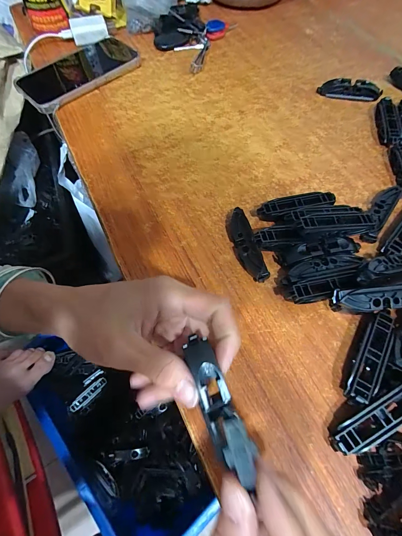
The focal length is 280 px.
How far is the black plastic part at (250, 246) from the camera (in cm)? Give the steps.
Opposite edges: (232, 209), (263, 282)
True size ≈ 7.5 cm
Size in the image = √((263 − 232)² + (282 − 209)²) = 79 px
Depth = focal length × true size ÷ size in the image = 280 × 7.5 ÷ 79 = 26.6 cm
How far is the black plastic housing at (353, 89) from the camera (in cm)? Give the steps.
Opposite edges: (318, 87), (382, 93)
True size ≈ 8.7 cm
Size in the image = √((382 − 318)² + (93 − 87)²) = 64 px
Depth = focal length × true size ÷ size in the image = 280 × 8.7 ÷ 64 = 38.1 cm
